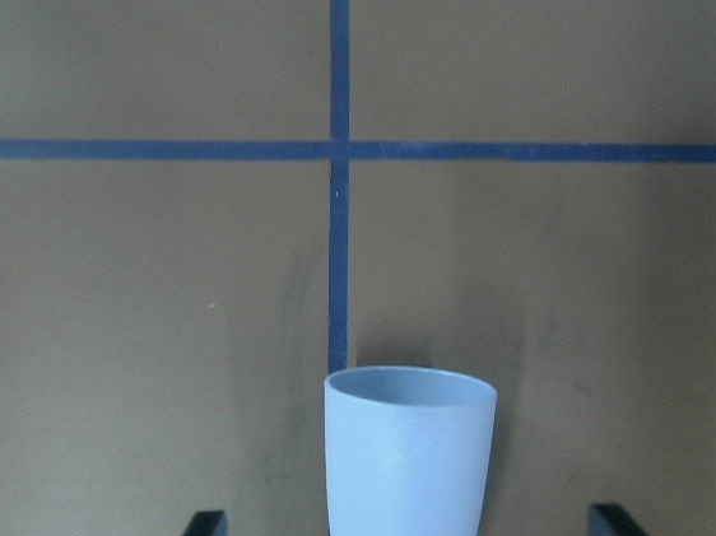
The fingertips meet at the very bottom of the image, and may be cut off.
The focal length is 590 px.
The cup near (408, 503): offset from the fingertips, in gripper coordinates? 0.008 meters to the right; 0.031 meters down; 0.080 meters forward.
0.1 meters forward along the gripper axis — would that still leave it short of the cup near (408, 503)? No.
